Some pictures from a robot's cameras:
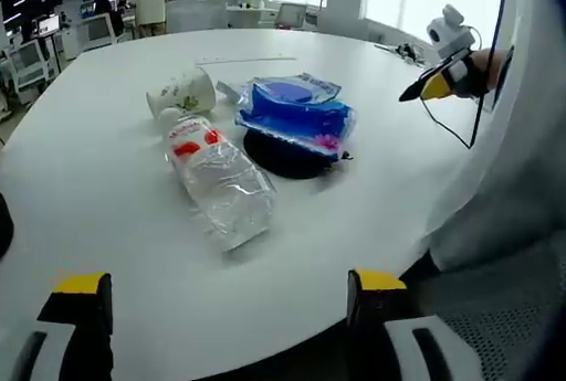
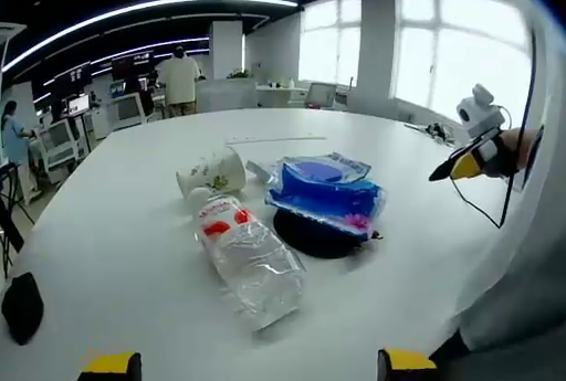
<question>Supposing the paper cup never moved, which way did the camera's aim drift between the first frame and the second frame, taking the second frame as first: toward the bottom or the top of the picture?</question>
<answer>the bottom</answer>
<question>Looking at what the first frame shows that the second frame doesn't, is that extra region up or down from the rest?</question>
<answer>down</answer>
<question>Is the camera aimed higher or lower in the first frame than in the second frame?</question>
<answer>lower</answer>
